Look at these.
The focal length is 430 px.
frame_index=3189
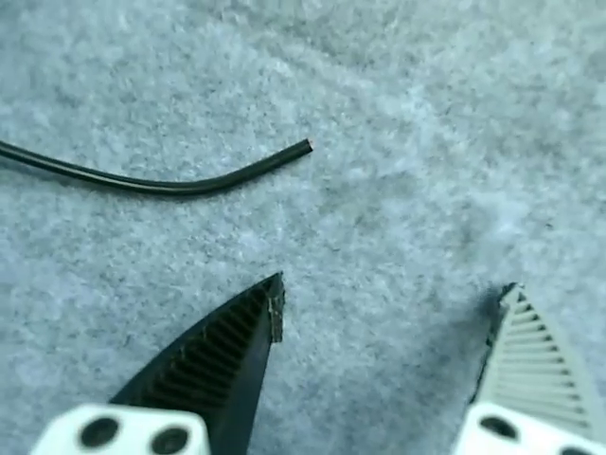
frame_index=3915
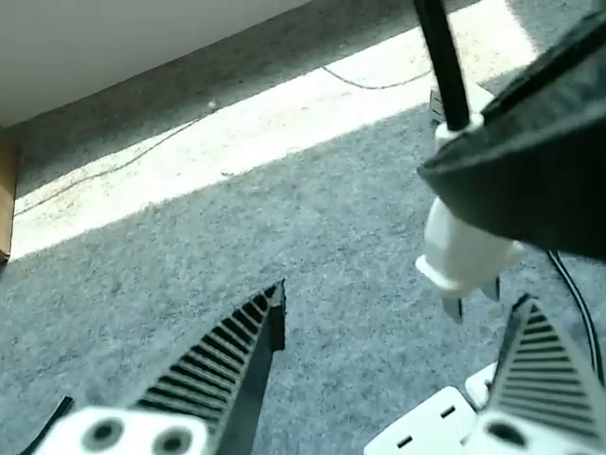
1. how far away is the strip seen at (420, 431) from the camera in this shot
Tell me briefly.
It's roughly 17.6 centimetres from the lens.
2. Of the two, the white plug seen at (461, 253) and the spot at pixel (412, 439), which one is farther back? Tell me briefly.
That would be the spot at pixel (412, 439).
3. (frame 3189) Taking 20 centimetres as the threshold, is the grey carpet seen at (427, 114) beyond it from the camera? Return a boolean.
false
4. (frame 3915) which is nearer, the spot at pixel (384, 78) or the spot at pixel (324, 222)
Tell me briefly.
Looks like the spot at pixel (324, 222).
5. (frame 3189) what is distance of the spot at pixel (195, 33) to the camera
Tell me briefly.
It's 12.9 centimetres away.
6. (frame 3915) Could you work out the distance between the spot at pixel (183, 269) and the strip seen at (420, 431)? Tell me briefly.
Straight line: 17.2 centimetres.
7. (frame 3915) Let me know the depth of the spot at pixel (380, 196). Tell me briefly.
Depth: 27.5 centimetres.
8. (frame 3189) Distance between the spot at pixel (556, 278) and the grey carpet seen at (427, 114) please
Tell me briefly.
Around 7.0 centimetres, point to point.
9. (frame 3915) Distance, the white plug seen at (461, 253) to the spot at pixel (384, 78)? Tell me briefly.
About 27.1 centimetres apart.
